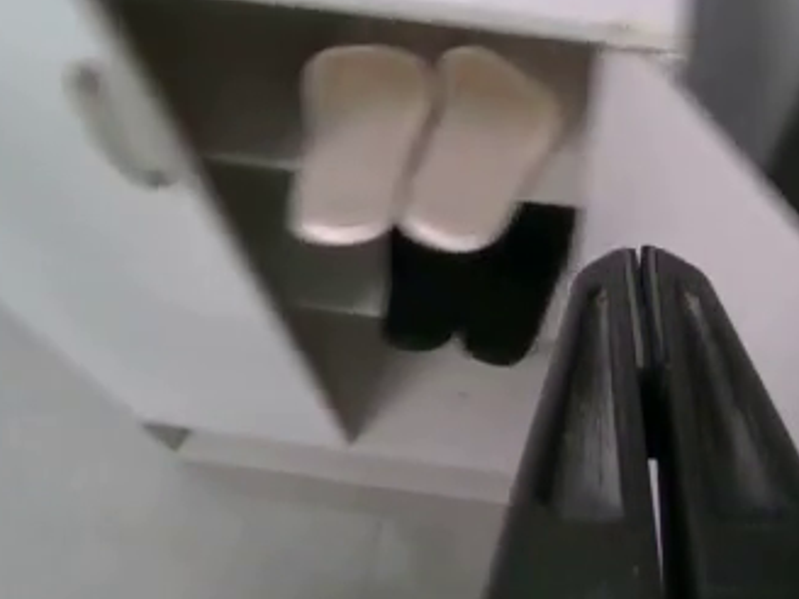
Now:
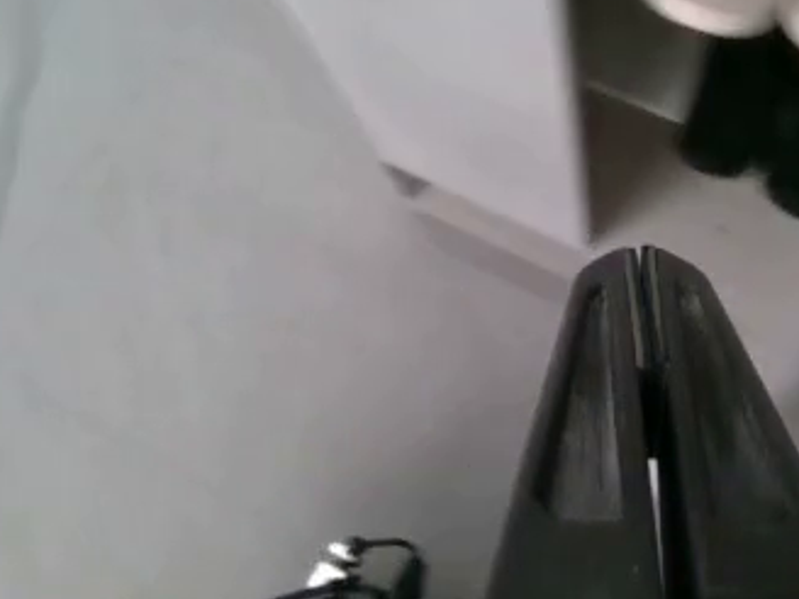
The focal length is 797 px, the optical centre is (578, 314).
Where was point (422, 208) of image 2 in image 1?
[191, 455]
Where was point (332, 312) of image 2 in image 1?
[115, 583]
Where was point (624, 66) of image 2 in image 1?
[329, 282]
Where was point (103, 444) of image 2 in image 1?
out of view
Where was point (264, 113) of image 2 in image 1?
[9, 407]
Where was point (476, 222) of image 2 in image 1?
[247, 453]
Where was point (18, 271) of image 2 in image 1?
out of view
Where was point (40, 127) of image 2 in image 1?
out of view
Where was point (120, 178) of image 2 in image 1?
out of view
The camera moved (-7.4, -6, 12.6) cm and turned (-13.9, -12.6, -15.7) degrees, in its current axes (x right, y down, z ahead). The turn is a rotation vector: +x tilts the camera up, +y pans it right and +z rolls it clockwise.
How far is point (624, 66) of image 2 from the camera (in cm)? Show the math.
Match in image 1: (329, 282)
Lens distortion: small
Corrected for the turn = (329, 282) rotated by (13.9, 12.6, 15.7) degrees = (548, 46)
Disparity in x = 548 − 624 = -76 px
Pixels from centre = 548 − 578 = -30 px
Depth = (focal length × move right − pixels from centre × move ahead) ÷ disparity = (797 × (-7.4) − (-30) × 12.6) ÷ (-76) = (-5897.8 − (-378)) ÷ (-76) = -5519.8 ÷ (-76) = 72.6 cm
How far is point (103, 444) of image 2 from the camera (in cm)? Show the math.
Match in image 1: out of view, so can't triangulate
Depth by eye ≈ 112.6 cm
